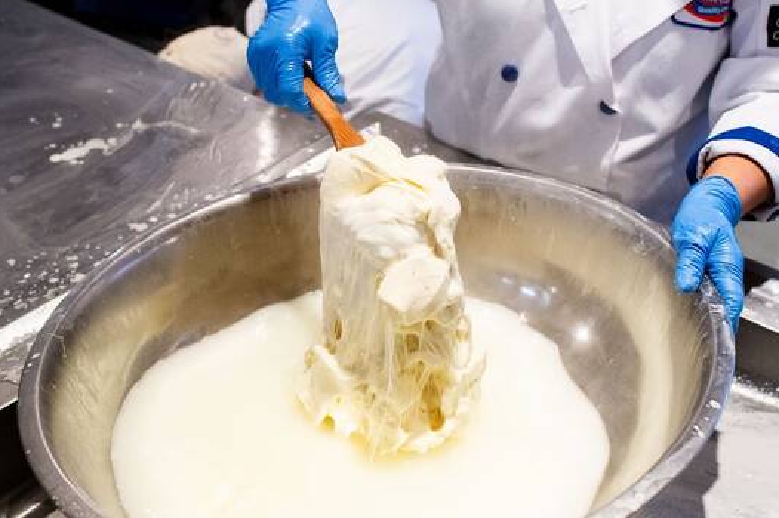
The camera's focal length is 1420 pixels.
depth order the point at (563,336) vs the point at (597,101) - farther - The point at (597,101).
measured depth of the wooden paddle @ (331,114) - 1.6 m.
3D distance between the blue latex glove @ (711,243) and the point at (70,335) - 0.7 m.
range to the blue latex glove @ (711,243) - 1.5 m.
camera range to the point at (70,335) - 1.4 m.
